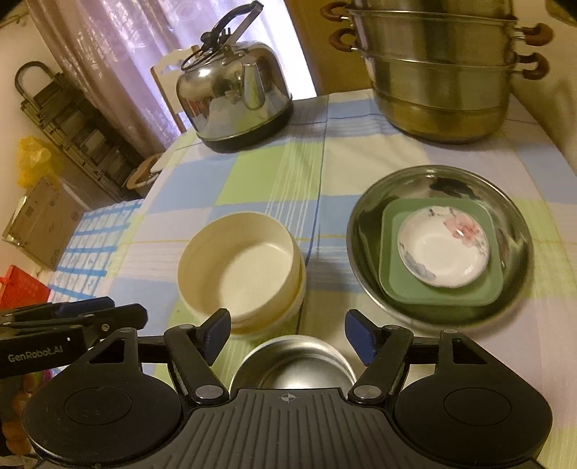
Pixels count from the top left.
What's the camera's distance to the small flowered saucer at (443, 248) in centimeters? Answer in JSON.
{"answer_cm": 26.0}
Are the camera and point (162, 40) separated by more than 200 cm? Answer in JSON.
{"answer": false}
Tell me the distance between the square green plate at (392, 288) and the small flowered saucer at (443, 248). Measure in centimeters. Answer in JSON.
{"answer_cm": 7.5}
